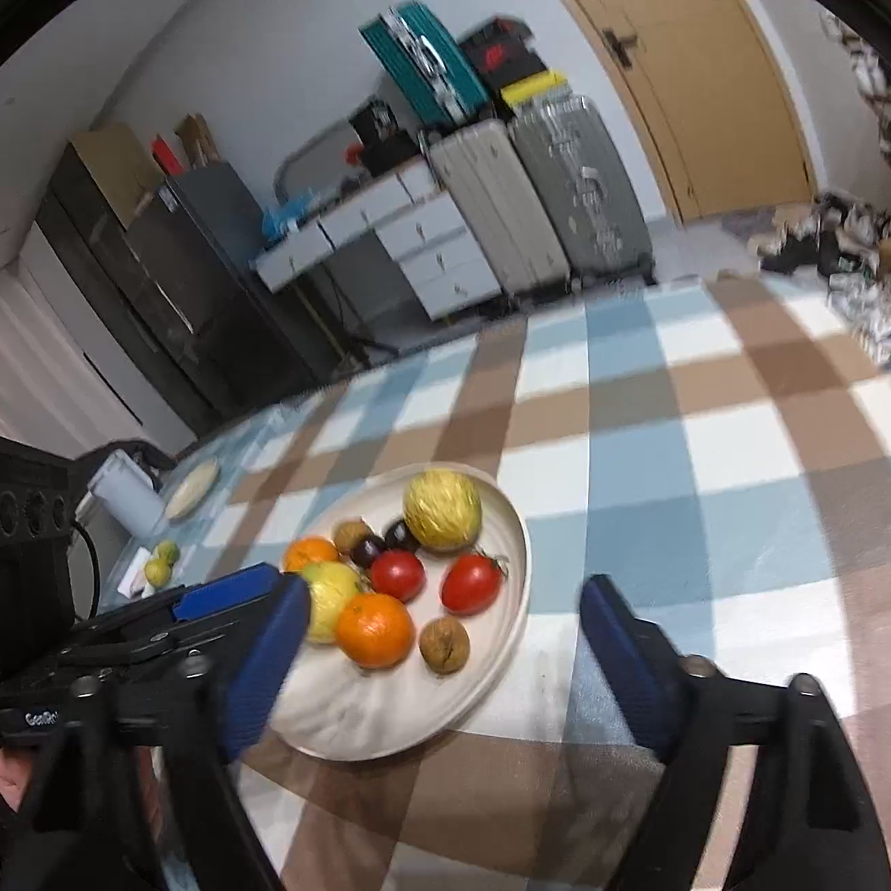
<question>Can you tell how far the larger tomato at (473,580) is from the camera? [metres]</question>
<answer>0.218 m</answer>
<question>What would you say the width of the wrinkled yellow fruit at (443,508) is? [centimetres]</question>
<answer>4.6 cm</answer>
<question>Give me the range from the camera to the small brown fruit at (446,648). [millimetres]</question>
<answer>195 mm</answer>
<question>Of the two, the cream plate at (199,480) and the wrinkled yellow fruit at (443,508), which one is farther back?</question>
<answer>the cream plate</answer>
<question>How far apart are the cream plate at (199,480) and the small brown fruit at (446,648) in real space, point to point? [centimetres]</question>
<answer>98.1 cm</answer>
